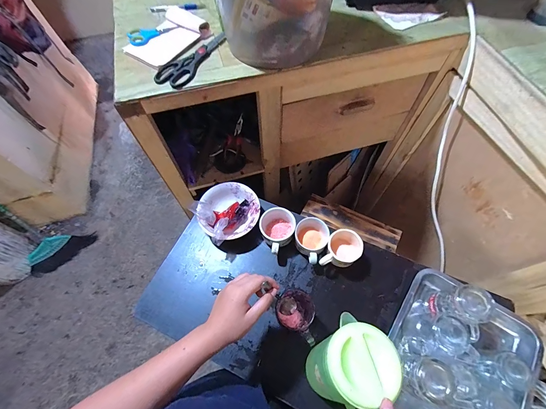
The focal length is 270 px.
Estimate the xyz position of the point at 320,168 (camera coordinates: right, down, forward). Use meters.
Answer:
(0.184, -0.138, 1.033)

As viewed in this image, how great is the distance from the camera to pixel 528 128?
0.53 metres

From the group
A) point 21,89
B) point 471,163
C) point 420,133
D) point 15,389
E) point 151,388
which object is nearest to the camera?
point 151,388

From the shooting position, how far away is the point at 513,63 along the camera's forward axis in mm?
541

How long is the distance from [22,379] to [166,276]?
103.5 centimetres

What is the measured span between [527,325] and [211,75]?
2.734 feet

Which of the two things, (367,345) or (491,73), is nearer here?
(367,345)

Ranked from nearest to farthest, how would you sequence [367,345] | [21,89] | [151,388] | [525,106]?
[151,388]
[367,345]
[525,106]
[21,89]

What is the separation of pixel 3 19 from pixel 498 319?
2.01 meters

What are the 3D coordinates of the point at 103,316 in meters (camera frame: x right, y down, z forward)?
(-0.788, 0.523, 1.242)

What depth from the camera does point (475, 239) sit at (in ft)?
2.42

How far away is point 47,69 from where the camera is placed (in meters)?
1.35

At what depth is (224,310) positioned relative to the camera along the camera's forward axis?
1.364 feet

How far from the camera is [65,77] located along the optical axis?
1.46m

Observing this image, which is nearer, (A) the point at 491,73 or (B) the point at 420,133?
(A) the point at 491,73

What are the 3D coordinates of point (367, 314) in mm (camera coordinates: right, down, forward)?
(215, 250, 605)

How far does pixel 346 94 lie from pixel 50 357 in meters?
1.56

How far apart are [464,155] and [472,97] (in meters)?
0.15

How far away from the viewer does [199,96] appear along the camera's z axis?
0.56m

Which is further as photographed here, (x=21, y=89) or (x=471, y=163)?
(x=21, y=89)

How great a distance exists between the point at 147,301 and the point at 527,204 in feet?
2.92

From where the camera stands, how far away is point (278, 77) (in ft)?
1.85

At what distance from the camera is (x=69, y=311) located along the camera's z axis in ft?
4.11
